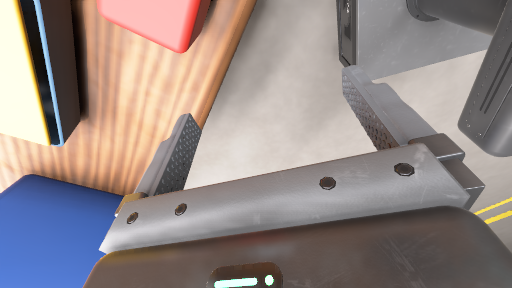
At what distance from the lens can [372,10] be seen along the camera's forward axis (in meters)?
0.62

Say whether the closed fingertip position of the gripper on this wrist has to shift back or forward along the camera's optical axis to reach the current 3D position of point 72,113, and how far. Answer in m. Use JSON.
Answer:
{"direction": "forward", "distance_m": 0.042}

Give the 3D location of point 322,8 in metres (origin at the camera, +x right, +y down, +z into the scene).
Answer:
(0.281, -0.572, 0.866)

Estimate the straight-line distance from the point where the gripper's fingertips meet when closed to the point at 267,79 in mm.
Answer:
981

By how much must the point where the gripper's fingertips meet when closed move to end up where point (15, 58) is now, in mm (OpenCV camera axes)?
(-163, -26, -17)

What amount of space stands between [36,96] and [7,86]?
0.02 metres

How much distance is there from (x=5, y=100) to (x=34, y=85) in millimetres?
33

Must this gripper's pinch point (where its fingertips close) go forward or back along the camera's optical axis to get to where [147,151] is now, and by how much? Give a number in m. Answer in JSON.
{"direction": "forward", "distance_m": 0.099}

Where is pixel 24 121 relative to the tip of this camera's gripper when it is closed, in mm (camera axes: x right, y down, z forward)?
(-196, 11, 17)

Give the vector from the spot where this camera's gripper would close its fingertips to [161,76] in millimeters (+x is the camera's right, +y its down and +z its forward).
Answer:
(-91, -31, 34)

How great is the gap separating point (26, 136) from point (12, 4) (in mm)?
117

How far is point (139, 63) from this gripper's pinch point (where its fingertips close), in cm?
11.7

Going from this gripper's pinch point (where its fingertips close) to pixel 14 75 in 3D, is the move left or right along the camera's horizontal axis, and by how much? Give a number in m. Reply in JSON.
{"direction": "left", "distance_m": 0.173}

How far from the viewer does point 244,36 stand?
3.089 feet

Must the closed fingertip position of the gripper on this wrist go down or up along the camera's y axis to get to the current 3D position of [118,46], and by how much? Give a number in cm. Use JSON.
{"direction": "up", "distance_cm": 5.0}

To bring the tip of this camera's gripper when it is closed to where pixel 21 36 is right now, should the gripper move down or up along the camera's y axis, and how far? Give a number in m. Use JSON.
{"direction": "up", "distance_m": 0.036}

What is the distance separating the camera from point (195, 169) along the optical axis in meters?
1.57

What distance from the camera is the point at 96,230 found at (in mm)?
264

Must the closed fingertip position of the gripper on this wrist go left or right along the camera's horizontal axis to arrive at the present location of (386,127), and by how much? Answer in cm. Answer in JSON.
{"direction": "right", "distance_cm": 5.0}

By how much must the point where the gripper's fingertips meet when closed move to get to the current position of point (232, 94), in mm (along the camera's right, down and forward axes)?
(-136, -246, 990)
